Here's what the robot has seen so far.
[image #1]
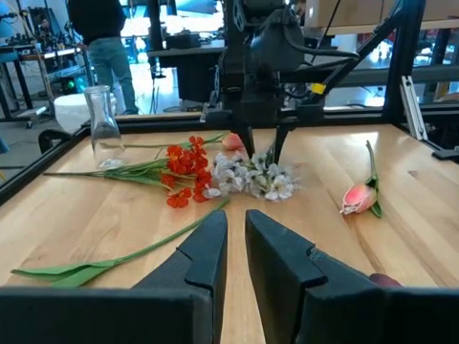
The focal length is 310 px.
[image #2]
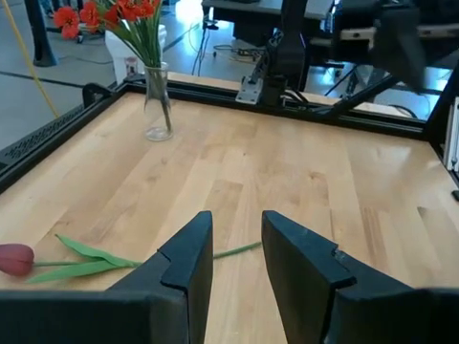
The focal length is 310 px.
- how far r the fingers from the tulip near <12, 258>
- 34.5 cm
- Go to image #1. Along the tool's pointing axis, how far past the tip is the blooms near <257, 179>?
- 32.9 cm
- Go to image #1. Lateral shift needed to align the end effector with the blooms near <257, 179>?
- 6.2 cm to the right
